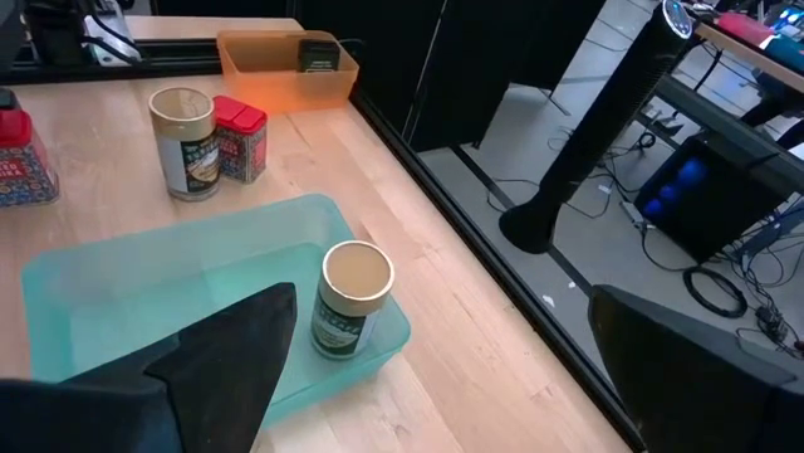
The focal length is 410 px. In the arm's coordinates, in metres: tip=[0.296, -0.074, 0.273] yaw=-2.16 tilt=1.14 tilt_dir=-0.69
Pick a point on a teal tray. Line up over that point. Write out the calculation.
Teal tray: at (116, 291)
Spot straight below the gripper: below the image
Offset right in the image ≈ -0.222 m
Offset up in the image ≈ 0.147 m
Image right, in the arm's axes = (cos(yaw), sin(yaw)) = (cos(-2.16), sin(-2.16)) = (-0.556, -0.831)
Image up, in the arm's axes = (-sin(yaw), cos(yaw)) = (0.831, -0.556)
Move = offset right × image right + offset up × image up = -0.222 × (-0.556, -0.831) + 0.147 × (0.831, -0.556) = (0.246, 0.103) m
Goal = tip + move = (0.296, -0.074) + (0.246, 0.103) = (0.542, 0.029) m
Length of the move = √(0.246² + 0.103²) = 0.267 m
Lined up already (within 0.02 m)? 0.267 ≥ 0.02, so no
